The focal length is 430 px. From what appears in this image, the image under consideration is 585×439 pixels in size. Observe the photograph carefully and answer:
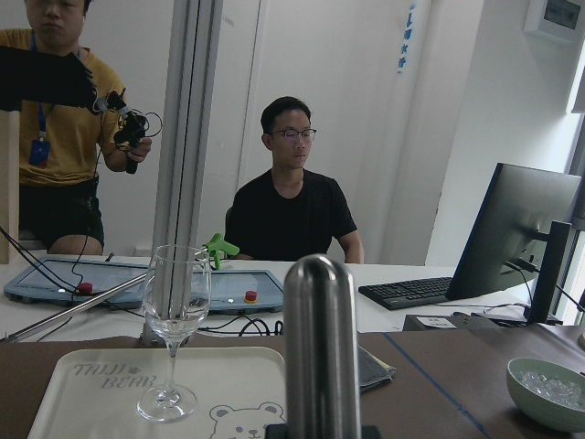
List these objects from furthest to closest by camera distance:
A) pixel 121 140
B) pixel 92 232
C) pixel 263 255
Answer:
pixel 263 255
pixel 92 232
pixel 121 140

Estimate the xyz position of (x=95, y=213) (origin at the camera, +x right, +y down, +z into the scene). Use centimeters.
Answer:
(-68.3, -2.9, 147.1)

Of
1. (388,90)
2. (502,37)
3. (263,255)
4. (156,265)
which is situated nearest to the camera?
(156,265)

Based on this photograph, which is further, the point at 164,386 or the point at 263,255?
the point at 263,255

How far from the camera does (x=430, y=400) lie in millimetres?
618

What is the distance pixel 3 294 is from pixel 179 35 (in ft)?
2.517

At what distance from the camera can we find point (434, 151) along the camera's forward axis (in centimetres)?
234.4

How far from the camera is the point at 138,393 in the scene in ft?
1.756

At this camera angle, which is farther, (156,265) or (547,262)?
(547,262)

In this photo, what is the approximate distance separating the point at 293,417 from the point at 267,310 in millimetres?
949

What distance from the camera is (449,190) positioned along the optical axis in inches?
91.29

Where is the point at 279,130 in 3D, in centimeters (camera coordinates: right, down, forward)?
(-5.0, -33.5, 155.4)

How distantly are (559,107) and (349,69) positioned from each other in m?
1.237

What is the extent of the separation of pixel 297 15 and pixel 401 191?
1.209 m

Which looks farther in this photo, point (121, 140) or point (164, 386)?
point (121, 140)

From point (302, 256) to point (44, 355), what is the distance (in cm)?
111.3

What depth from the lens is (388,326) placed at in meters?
1.091

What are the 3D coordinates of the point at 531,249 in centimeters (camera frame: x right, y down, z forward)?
(61.9, 7.1, 110.2)

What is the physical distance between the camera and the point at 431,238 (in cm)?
236.0

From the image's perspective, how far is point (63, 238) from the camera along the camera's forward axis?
1288 millimetres

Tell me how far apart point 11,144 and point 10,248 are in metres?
0.277

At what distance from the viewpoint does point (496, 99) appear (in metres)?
2.267

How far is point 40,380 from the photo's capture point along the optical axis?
0.530 metres
